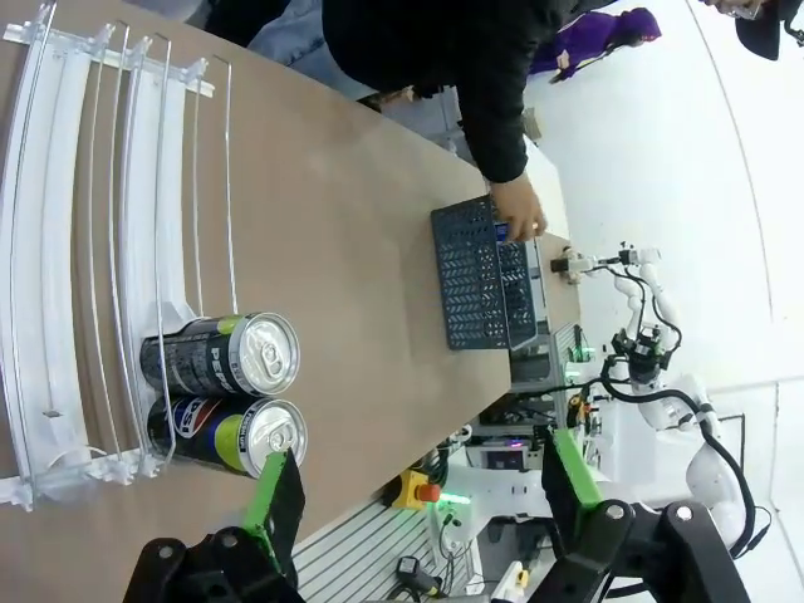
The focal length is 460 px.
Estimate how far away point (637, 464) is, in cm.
266.4
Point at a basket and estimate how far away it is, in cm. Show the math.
Pixel: (484, 275)
Edge pixels: (474, 200), (494, 348)
Apparent size = √((494 - 474)² + (348 - 200)²) = 149 px
True size ≈ 28.0 cm
Depth = focal length × true size / apparent size = 460 × 28.0 / 149 = 86.4 cm
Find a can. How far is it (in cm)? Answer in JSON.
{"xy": [230, 354], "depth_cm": 27.0}
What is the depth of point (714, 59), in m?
3.154
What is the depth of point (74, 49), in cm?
28.3
